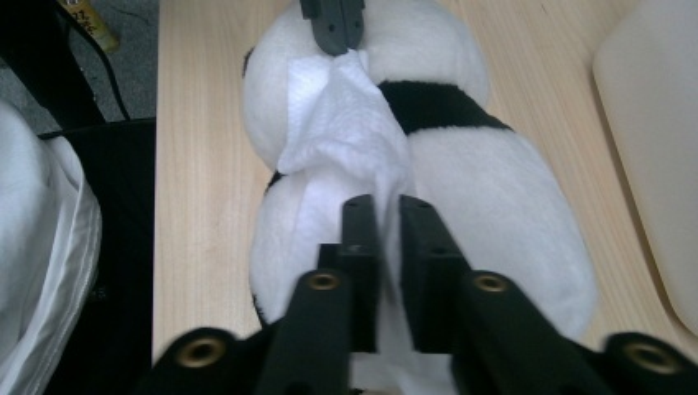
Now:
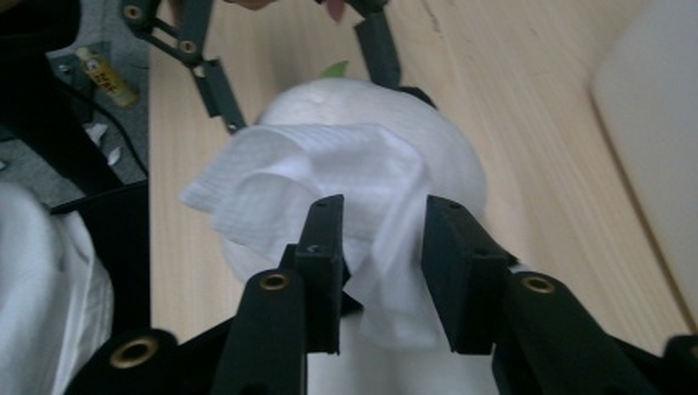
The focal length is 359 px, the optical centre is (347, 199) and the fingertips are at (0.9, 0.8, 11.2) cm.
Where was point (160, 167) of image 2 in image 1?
[168, 106]
